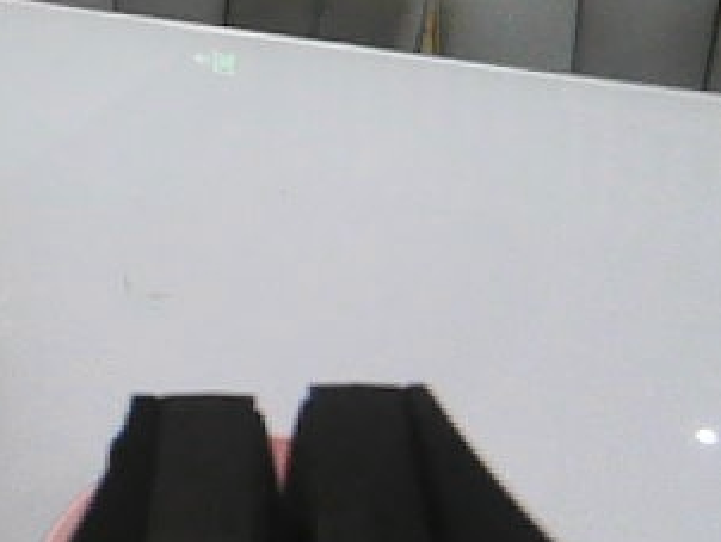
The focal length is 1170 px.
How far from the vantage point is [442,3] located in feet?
3.55

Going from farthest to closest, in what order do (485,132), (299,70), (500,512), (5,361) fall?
(299,70) → (485,132) → (5,361) → (500,512)

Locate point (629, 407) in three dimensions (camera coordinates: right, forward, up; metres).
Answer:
(0.119, 0.549, -0.060)

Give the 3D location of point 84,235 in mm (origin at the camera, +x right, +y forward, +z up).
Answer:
(-156, 658, 20)

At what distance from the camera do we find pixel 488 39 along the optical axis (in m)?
1.10

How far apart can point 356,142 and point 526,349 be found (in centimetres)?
24.5

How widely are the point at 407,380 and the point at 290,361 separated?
5.6cm

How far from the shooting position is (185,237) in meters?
0.66

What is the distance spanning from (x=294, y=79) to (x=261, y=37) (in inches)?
3.81

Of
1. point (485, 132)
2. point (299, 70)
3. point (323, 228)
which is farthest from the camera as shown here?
point (299, 70)

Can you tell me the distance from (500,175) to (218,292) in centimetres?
21.8

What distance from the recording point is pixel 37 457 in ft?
1.63

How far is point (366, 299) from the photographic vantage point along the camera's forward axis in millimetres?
615

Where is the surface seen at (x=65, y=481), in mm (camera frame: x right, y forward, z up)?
(-122, 487, -86)

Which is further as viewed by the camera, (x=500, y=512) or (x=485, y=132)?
(x=485, y=132)

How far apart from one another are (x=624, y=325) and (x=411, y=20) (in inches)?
22.05

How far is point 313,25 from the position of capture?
1201 millimetres

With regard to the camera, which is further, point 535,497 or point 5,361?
point 5,361

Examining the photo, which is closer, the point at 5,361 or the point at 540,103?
the point at 5,361

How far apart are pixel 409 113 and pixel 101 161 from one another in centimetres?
21.9

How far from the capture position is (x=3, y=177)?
71.4cm

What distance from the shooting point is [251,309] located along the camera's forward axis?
0.60 m

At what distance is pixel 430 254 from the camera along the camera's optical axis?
655 mm
